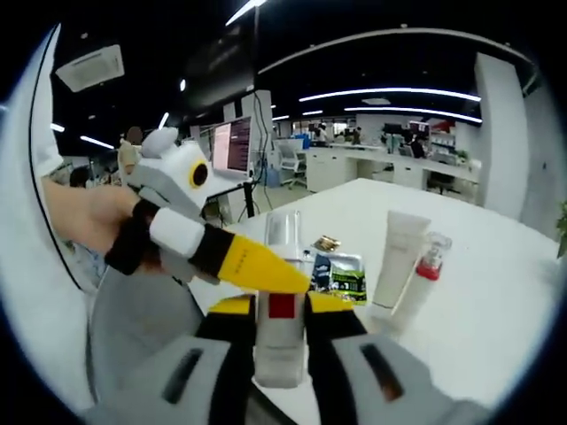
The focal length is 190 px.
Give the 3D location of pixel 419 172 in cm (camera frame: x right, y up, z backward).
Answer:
(165.0, 46.8, -174.2)

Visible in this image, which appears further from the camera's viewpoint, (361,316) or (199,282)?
(199,282)

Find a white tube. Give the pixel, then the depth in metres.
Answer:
[399,257], 0.202 metres

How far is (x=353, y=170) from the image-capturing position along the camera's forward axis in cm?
272.2

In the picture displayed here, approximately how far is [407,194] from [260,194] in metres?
2.769

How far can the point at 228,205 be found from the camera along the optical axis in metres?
2.057

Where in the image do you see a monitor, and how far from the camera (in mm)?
(232, 146), 707 mm

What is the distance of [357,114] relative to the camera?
16.176 ft

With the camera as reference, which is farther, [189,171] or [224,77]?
[224,77]

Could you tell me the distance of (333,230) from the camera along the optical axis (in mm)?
546

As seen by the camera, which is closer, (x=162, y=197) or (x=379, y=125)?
(x=162, y=197)

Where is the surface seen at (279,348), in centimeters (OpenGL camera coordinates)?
(-0.1, -7.8, -8.4)

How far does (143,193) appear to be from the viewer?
116mm

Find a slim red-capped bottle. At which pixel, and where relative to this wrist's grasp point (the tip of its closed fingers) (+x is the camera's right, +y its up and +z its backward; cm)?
(423, 274), offset (16.5, -2.4, -4.3)

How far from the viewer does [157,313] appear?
0.851 ft

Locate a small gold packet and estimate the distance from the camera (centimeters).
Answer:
[326,242], 48.9 centimeters

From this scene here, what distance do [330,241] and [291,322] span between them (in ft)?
1.376

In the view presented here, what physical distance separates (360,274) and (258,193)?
315.7 centimetres

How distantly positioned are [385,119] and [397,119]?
1.255 ft

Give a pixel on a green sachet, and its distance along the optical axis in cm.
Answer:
[347, 274], 35.7 cm

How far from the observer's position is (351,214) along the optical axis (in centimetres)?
64.3

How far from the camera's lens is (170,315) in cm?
26.2
